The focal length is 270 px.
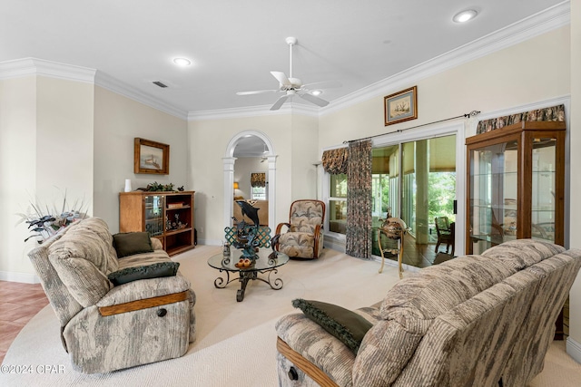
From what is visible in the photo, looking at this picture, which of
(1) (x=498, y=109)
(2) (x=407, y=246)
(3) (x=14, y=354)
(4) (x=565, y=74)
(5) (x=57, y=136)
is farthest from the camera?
(2) (x=407, y=246)

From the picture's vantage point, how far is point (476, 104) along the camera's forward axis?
10.6ft

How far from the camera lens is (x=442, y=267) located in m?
1.06

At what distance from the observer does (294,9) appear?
2.58 meters

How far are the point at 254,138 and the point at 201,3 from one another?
5.60 m

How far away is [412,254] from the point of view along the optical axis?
4383mm

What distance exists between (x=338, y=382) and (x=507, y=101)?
3382mm

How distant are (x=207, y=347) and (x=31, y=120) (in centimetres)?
382

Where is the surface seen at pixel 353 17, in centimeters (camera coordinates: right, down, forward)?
(64, -177, 272)

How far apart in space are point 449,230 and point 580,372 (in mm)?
1931

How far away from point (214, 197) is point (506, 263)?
17.8 ft

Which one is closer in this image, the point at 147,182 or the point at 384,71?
the point at 384,71

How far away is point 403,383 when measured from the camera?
2.73ft

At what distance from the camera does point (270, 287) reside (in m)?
3.47

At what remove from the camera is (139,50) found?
3.34m

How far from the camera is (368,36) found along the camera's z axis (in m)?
3.05

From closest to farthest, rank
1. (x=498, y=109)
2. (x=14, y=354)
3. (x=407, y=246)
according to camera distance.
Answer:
(x=14, y=354) < (x=498, y=109) < (x=407, y=246)

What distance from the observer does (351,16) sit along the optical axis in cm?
270

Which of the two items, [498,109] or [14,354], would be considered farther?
[498,109]

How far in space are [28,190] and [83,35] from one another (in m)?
2.18

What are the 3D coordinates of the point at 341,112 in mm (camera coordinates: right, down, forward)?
(1001, -1577, 5266)

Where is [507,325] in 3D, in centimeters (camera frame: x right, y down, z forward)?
(86, 53, 107)
